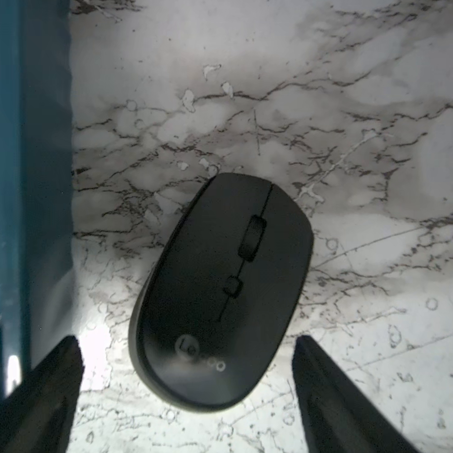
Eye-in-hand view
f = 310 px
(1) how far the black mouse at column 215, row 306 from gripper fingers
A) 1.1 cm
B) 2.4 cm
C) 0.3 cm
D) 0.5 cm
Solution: B
